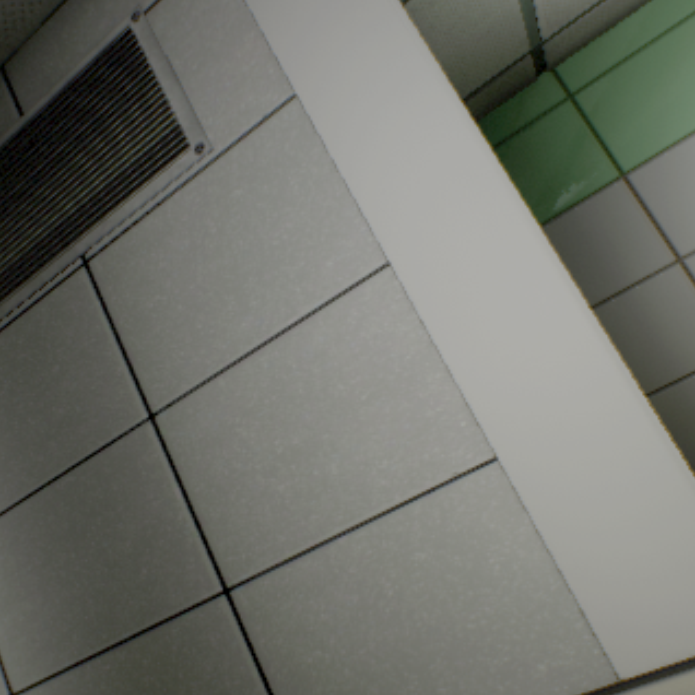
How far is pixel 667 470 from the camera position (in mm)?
1357

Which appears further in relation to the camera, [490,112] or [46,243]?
[490,112]

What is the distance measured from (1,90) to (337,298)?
1.30m

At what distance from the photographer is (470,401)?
1.49 meters

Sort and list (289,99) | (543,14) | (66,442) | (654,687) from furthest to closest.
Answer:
(543,14)
(66,442)
(289,99)
(654,687)

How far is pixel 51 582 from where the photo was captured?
187 centimetres

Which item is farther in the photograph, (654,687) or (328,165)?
(328,165)

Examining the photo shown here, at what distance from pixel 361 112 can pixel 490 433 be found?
77cm

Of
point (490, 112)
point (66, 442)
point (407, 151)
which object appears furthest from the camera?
point (490, 112)

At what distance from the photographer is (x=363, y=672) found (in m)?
1.54

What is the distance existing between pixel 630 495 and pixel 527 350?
33cm

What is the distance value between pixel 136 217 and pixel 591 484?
1.30 metres

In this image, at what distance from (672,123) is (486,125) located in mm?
879

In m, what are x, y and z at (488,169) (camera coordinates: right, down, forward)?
(0.28, -0.37, 1.52)

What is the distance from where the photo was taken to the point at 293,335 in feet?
5.48

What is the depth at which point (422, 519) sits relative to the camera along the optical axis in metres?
1.53

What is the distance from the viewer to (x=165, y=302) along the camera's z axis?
1.81 meters

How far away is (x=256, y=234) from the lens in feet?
5.67

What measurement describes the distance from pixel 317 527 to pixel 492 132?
9.52 feet

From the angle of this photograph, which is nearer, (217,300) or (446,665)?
(446,665)

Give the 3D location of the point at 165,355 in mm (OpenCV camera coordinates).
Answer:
(-484, 24, 1795)

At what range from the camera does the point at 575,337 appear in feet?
4.70

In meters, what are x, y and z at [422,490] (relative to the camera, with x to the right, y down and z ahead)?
(0.16, 0.32, 1.53)
